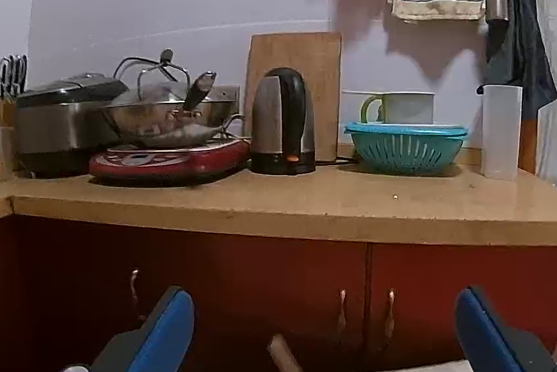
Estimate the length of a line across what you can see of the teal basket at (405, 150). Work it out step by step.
Physical size: about 23.1 cm
Opposite edges: (354, 147), (458, 151)
Size in pixels = sqrt((458 - 354)^2 + (151 - 147)^2) = 104 px
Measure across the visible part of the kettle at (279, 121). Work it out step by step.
Physical size: about 13.6 cm
Opposite edges: (252, 121), (313, 121)
Size in pixels = 313 - 252 = 61 px
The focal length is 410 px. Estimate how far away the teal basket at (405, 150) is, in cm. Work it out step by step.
Depth = focal length * physical size / size in pixels = 410 * 23.1 / 104 = 91.1 cm
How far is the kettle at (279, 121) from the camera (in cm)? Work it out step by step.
Depth = focal length * physical size / size in pixels = 410 * 13.6 / 61 = 91.4 cm
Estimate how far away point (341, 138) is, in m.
1.084
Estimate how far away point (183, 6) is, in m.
1.115
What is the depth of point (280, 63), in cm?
107.9
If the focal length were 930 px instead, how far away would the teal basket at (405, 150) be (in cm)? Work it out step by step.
Depth = focal length * physical size / size in pixels = 930 * 23.1 / 104 = 206.6 cm
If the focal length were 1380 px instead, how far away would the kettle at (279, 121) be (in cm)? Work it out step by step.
Depth = focal length * physical size / size in pixels = 1380 * 13.6 / 61 = 307.7 cm
